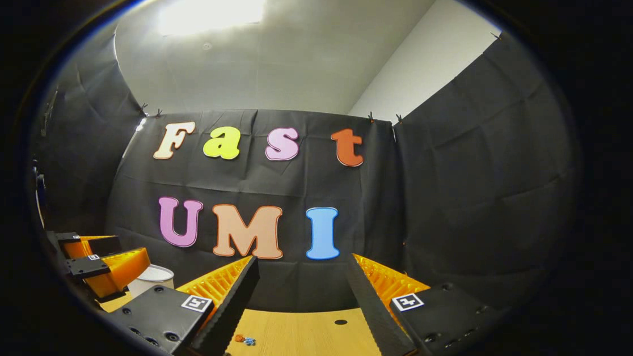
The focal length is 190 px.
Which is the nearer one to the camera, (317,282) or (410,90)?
(317,282)

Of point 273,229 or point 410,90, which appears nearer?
point 273,229

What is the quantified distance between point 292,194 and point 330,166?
347mm

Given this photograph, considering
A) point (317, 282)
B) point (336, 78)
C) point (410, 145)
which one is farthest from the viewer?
point (336, 78)

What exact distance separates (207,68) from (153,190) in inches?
88.52

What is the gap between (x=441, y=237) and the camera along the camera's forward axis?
867mm

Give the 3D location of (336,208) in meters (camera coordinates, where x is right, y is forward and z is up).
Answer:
(0.122, 1.121, -0.209)

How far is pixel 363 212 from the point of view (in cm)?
114.1

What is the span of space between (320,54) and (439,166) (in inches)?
88.36

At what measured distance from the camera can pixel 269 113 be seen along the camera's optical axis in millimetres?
1454

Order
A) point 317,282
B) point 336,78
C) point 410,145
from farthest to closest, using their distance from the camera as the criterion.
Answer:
point 336,78
point 410,145
point 317,282

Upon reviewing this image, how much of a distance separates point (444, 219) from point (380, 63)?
2569 millimetres

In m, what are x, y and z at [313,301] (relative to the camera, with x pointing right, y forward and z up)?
(0.001, 0.818, -0.762)

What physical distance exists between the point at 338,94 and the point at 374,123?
164.4cm

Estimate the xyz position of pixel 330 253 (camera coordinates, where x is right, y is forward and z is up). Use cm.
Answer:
(9.0, 97.8, -47.6)

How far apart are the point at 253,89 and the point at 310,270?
9.444 feet

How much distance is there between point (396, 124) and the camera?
156.1 centimetres

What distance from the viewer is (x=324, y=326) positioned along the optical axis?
1.912 ft

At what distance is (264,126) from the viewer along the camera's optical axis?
1368 millimetres

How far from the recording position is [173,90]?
2110 millimetres

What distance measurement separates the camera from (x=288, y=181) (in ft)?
3.771

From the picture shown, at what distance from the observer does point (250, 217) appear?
1003mm

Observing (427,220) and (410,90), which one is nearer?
(427,220)
